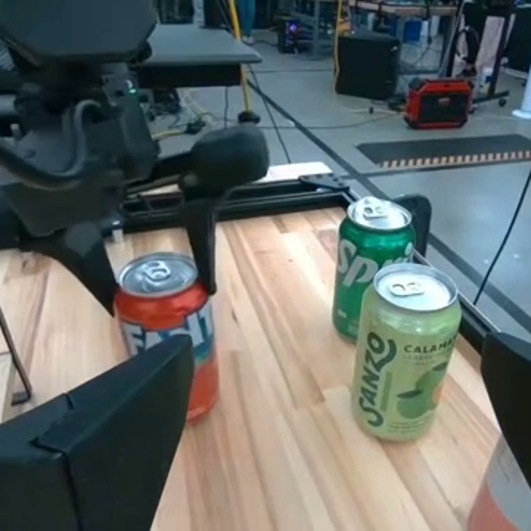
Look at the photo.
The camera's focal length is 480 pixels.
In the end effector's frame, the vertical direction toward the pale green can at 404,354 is down.
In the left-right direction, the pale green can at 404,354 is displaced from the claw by 2.2 inches right.
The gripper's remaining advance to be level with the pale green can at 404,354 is 6.7 inches.
